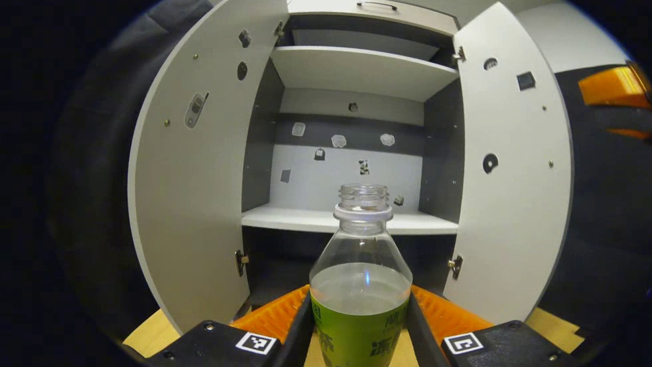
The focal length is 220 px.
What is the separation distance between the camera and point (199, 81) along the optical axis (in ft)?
0.62

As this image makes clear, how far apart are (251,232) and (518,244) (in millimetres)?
526

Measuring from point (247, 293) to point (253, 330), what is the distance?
1.243 feet

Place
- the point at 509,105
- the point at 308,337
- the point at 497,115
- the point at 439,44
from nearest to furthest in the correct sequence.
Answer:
the point at 308,337 < the point at 509,105 < the point at 497,115 < the point at 439,44

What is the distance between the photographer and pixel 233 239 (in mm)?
351

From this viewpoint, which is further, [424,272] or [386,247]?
[424,272]

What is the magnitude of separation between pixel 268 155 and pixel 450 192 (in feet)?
1.70

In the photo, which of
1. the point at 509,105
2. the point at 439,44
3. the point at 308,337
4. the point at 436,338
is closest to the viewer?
the point at 436,338

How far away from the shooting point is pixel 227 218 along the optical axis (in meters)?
0.33

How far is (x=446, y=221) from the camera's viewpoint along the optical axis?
1.510 ft

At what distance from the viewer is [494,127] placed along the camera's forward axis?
29.1cm

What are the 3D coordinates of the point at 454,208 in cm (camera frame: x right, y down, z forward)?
(30.7, 6.7, 43.7)

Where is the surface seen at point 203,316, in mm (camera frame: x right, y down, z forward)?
(-180, 199, 199)

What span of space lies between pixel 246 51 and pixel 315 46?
22.1 cm

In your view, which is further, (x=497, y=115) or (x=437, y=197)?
(x=437, y=197)

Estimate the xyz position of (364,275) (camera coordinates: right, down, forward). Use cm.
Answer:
(1.8, 5.4, 9.9)

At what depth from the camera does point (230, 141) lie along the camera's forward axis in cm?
31.8

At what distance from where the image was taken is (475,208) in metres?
0.34

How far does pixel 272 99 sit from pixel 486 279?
27.95 inches

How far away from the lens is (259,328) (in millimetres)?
83

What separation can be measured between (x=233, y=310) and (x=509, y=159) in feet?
1.88

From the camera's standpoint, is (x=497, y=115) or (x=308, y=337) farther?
(x=497, y=115)

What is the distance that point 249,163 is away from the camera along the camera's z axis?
463 millimetres
